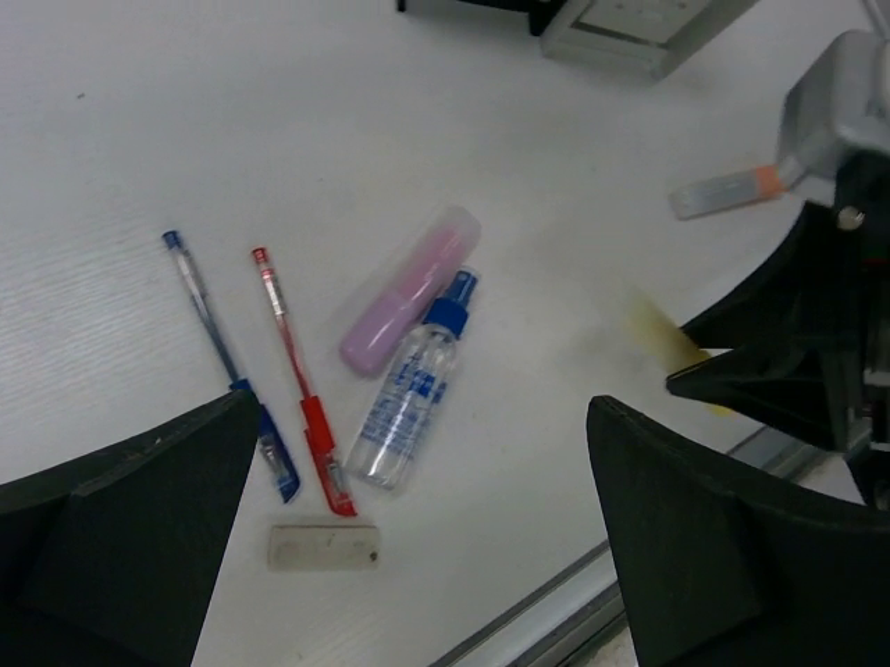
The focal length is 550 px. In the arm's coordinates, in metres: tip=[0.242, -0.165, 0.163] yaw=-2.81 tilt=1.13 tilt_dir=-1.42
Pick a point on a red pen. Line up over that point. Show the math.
Red pen: pixel (320, 438)
Spot straight below the gripper: (332, 429)
Error right in the image ≈ -0.007 m
Error up in the image ≈ -0.004 m
Image right, in the arm's axes = (cos(yaw), sin(yaw)) = (cos(-2.81), sin(-2.81)) = (-0.946, -0.326)
Image up, in the arm's axes = (-sin(yaw), cos(yaw)) = (0.326, -0.946)
Move = error right × image right + error up × image up = -0.007 × (-0.946, -0.326) + (-0.004) × (0.326, -0.946) = (0.005, 0.006) m
Goal = tip + move = (0.242, -0.165) + (0.005, 0.006) = (0.247, -0.159) m
Length of the move = √(0.005² + 0.006²) = 0.008 m
Already lined up (within 0.02 m)? 0.008 < 0.02, so yes
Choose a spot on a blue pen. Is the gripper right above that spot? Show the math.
Blue pen: pixel (270, 443)
Spot straight below the gripper: (332, 429)
Error right in the image ≈ -0.031 m
Error up in the image ≈ -0.007 m
Image right, in the arm's axes = (cos(yaw), sin(yaw)) = (cos(-2.81), sin(-2.81)) = (-0.946, -0.326)
Image up, in the arm's axes = (-sin(yaw), cos(yaw)) = (0.326, -0.946)
Move = error right × image right + error up × image up = -0.031 × (-0.946, -0.326) + (-0.007) × (0.326, -0.946) = (0.027, 0.017) m
Goal = tip + move = (0.242, -0.165) + (0.027, 0.017) = (0.269, -0.148) m
Length of the move = √(0.027² + 0.017²) = 0.032 m
Lined up (within 0.02 m)? 0.032 ≥ 0.02, so no
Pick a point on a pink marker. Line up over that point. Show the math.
Pink marker: pixel (440, 253)
Spot straight below the gripper: (332, 429)
Error right in the image ≈ 0.055 m
Error up in the image ≈ 0.102 m
Image right, in the arm's axes = (cos(yaw), sin(yaw)) = (cos(-2.81), sin(-2.81)) = (-0.946, -0.326)
Image up, in the arm's axes = (-sin(yaw), cos(yaw)) = (0.326, -0.946)
Move = error right × image right + error up × image up = 0.055 × (-0.946, -0.326) + 0.102 × (0.326, -0.946) = (-0.019, -0.114) m
Goal = tip + move = (0.242, -0.165) + (-0.019, -0.114) = (0.223, -0.279) m
Length of the move = √((-0.019)² + (-0.114)²) = 0.116 m
Already lined up (within 0.02 m)? 0.116 ≥ 0.02, so no
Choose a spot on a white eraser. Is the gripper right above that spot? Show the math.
White eraser: pixel (298, 548)
Spot straight below the gripper: (332, 429)
Error right in the image ≈ -0.015 m
Error up in the image ≈ -0.056 m
Image right, in the arm's axes = (cos(yaw), sin(yaw)) = (cos(-2.81), sin(-2.81)) = (-0.946, -0.326)
Image up, in the arm's axes = (-sin(yaw), cos(yaw)) = (0.326, -0.946)
Move = error right × image right + error up × image up = -0.015 × (-0.946, -0.326) + (-0.056) × (0.326, -0.946) = (-0.004, 0.058) m
Goal = tip + move = (0.242, -0.165) + (-0.004, 0.058) = (0.238, -0.107) m
Length of the move = √((-0.004)² + 0.058²) = 0.058 m
Lined up (within 0.02 m)? 0.058 ≥ 0.02, so no
